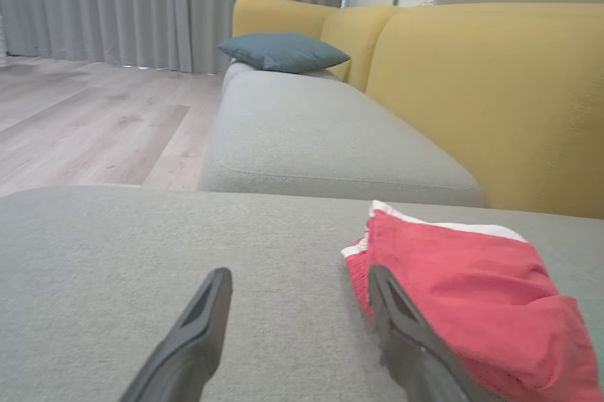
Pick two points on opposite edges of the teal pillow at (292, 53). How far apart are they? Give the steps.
Actual size ≈ 65.5 cm
Opposite edges: (217, 47), (350, 58)
Size in pixels = √((350 − 217)² + (58 − 47)²) = 133 px
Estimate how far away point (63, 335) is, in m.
0.218
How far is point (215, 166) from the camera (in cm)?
62.8
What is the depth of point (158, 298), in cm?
25.4
